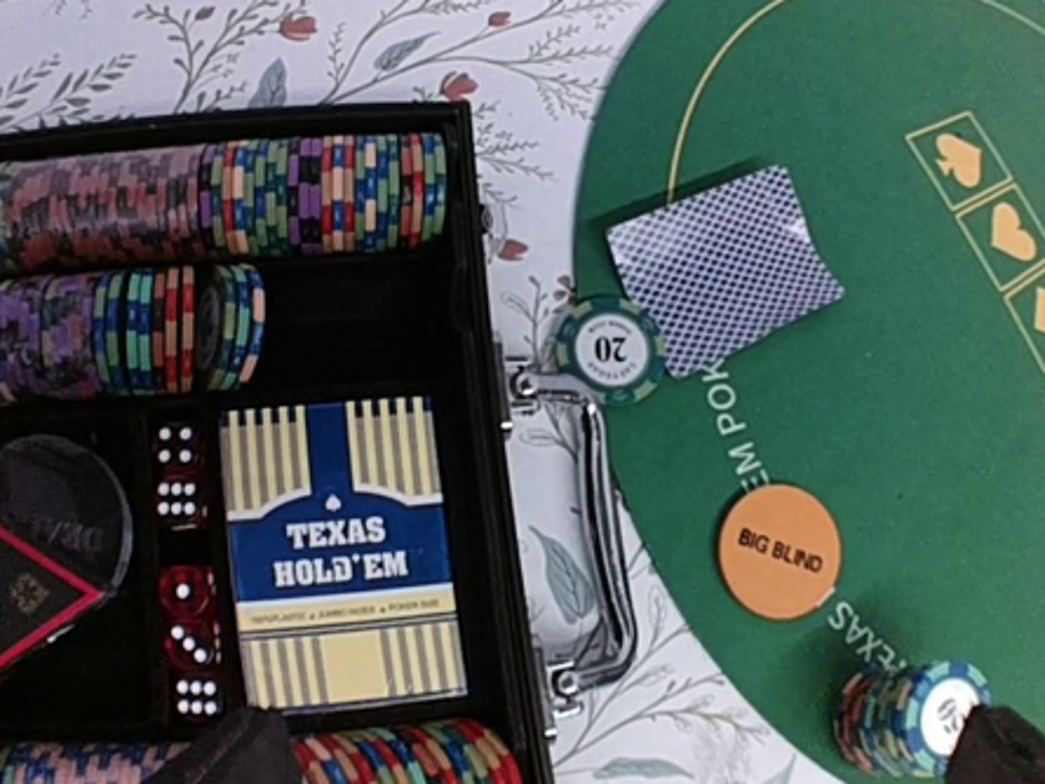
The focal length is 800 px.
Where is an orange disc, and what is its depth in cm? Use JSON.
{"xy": [780, 541], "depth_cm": 28.1}
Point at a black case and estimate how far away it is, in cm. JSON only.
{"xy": [379, 325], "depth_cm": 25.2}
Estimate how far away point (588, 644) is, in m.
0.26
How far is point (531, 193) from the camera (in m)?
0.30
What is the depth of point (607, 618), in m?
0.26
